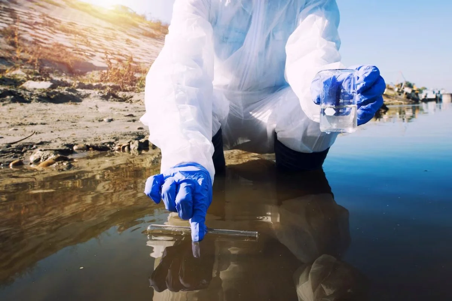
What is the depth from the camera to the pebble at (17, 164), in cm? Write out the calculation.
Edge pixels: (8, 165), (23, 162)
True span across the line of sight ≈ 11.3 cm
Apparent span = √((23 − 8)² + (165 − 162)²) = 15 px
Focal length ≈ 320 px
Distance from the camera = focal length × true span ÷ apparent span = 320 × 11.3 ÷ 15 = 241.1 cm
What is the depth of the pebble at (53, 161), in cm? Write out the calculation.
Edge pixels: (37, 166), (67, 157)
True span across the line of sight ≈ 24.6 cm
Apparent span = √((67 − 37)² + (166 − 157)²) = 31 px
Distance from the camera = focal length × true span ÷ apparent span = 320 × 24.6 ÷ 31 = 253.9 cm
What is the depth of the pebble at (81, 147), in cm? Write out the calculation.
Edge pixels: (73, 147), (87, 147)
True span across the line of sight ≈ 13.6 cm
Apparent span = 87 − 73 = 14 px
Distance from the camera = focal length × true span ÷ apparent span = 320 × 13.6 ÷ 14 = 310.9 cm
